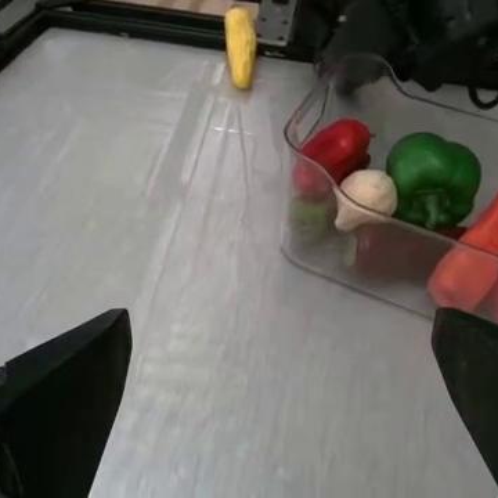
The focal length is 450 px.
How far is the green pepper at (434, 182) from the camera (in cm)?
33.0
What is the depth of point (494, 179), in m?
0.438
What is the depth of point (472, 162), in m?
0.337
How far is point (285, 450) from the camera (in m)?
0.264
